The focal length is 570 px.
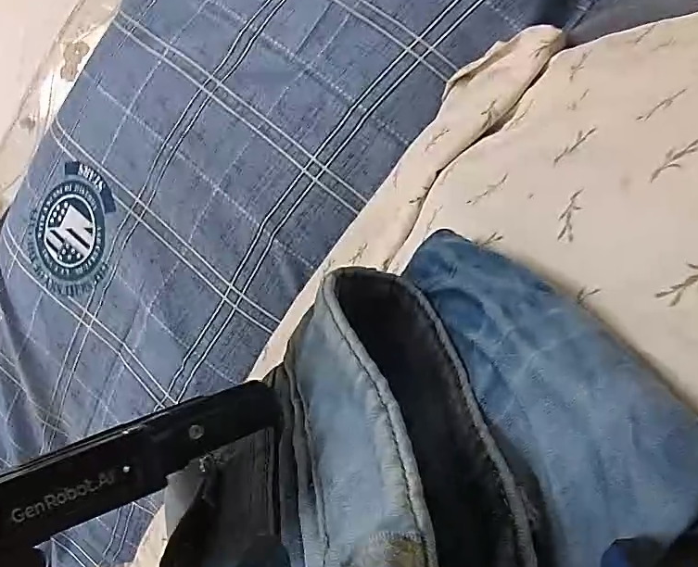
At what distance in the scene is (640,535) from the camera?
9.9 cm

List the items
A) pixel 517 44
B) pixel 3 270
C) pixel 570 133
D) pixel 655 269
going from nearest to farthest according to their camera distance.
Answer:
pixel 655 269 → pixel 570 133 → pixel 517 44 → pixel 3 270

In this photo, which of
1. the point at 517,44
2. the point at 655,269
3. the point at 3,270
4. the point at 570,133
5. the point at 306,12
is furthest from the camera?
the point at 3,270

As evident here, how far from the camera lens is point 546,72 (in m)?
0.359

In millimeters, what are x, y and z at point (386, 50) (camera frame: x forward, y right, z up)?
(526, 28, 227)

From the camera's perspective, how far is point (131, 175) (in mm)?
606

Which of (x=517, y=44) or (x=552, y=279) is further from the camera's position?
(x=517, y=44)

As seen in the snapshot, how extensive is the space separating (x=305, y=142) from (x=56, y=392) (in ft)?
1.458

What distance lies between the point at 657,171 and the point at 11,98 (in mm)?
959

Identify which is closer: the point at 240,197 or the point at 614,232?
the point at 614,232

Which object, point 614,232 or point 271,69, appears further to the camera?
point 271,69

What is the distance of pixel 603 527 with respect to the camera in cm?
11.0

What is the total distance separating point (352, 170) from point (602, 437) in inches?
17.92

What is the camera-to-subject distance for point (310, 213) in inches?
22.18

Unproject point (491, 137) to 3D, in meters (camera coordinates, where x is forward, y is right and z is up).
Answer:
(0.351, 0.087, 0.095)

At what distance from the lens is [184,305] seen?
608 millimetres

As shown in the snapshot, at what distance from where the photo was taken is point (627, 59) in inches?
10.71

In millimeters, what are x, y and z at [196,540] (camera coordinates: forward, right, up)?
(184, -56, -88)

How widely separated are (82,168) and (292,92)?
0.267 m

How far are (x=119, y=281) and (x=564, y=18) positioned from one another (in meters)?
0.539

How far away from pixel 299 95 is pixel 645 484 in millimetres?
514

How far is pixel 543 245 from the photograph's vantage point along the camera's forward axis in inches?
8.94

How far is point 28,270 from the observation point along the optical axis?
0.662m
